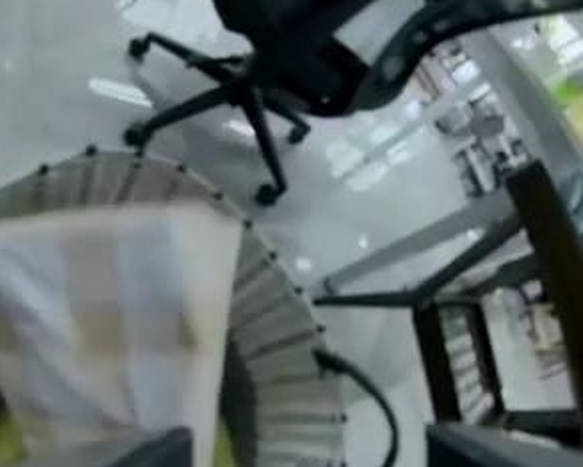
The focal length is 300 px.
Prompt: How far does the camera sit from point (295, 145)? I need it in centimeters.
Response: approx. 118.4 cm

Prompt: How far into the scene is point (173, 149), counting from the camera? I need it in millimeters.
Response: approx. 783 mm

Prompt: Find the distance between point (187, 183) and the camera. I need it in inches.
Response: approx. 10.0 in

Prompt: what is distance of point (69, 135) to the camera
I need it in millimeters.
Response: approx. 609 mm

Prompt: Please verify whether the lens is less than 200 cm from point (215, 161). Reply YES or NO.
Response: YES

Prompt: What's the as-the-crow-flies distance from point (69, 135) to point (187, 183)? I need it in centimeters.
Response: approx. 57.9 cm

